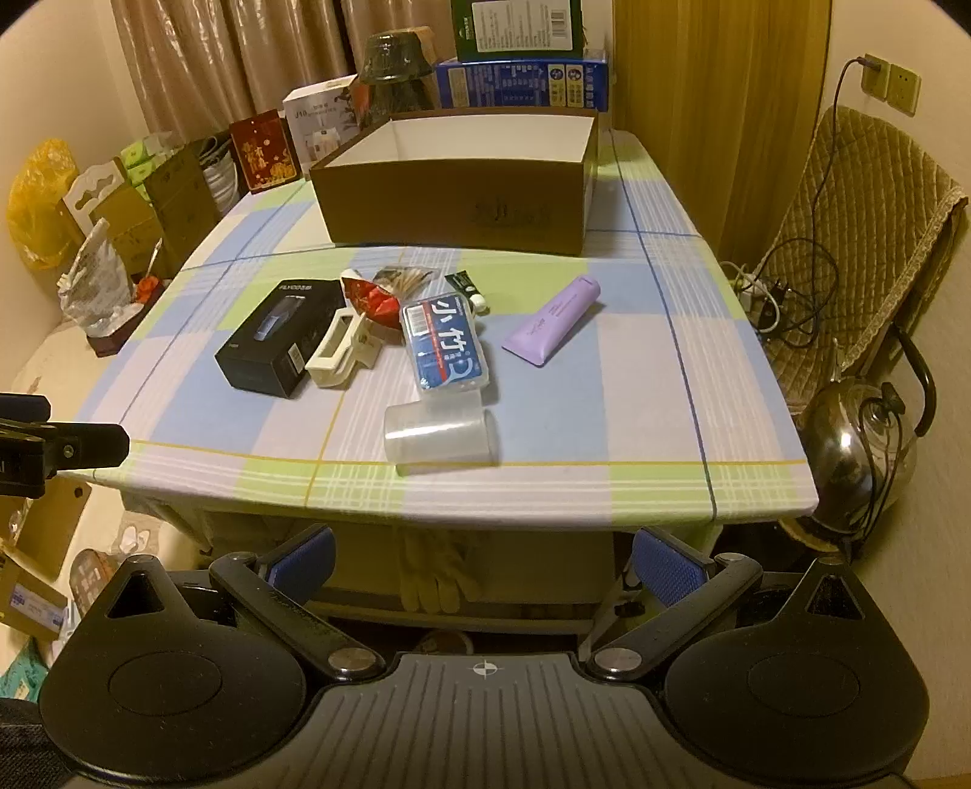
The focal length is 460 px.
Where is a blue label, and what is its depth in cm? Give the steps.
Location: (447, 346)
Edges: (411, 348), (472, 333)
Span in the image = sqrt((472 - 411)^2 + (348 - 333)^2) = 63 px
True span ≈ 4.9 cm
Depth = focal length * true span / span in the image = 460 * 4.9 / 63 = 35.8 cm
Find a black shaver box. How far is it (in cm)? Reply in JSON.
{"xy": [283, 339], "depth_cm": 37.4}
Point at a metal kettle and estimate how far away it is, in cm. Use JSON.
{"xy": [860, 454], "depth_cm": 47.1}
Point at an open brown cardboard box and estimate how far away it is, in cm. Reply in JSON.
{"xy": [451, 207], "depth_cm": 47.9}
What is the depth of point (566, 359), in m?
0.386
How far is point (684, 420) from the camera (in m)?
0.331
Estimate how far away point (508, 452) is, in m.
0.330
